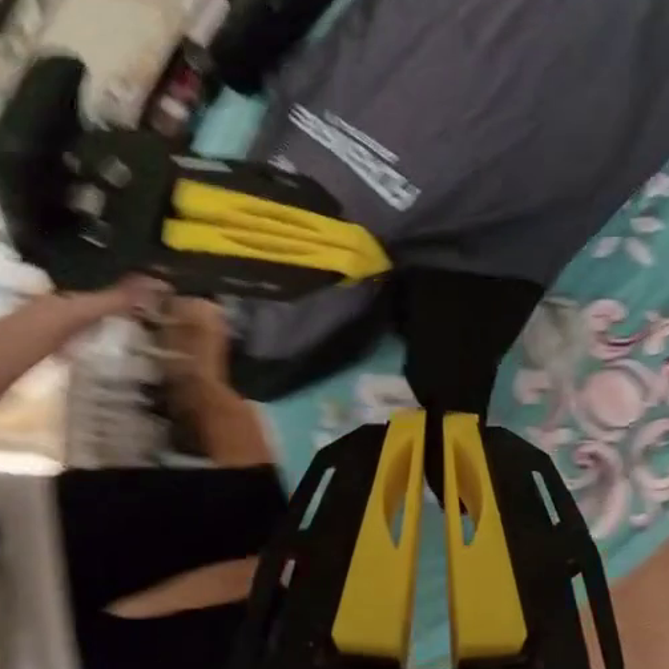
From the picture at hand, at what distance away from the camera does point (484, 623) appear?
0.158 ft

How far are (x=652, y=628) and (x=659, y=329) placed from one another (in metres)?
0.189

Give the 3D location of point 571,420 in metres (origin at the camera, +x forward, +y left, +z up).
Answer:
(0.200, -0.149, -0.050)

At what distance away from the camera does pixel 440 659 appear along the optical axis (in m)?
0.220

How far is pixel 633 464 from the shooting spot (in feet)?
0.530

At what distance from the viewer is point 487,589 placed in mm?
54

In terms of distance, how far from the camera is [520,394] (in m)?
0.234

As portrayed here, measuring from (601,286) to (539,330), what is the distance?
0.174ft

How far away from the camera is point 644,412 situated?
165 millimetres

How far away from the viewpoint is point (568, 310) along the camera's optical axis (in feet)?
0.716

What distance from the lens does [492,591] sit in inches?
2.11

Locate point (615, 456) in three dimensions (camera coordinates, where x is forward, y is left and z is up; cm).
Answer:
(17.2, -16.6, -6.7)

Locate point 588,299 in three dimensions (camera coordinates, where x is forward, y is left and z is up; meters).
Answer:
(0.209, -0.162, 0.030)

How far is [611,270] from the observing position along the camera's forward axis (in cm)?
20.0
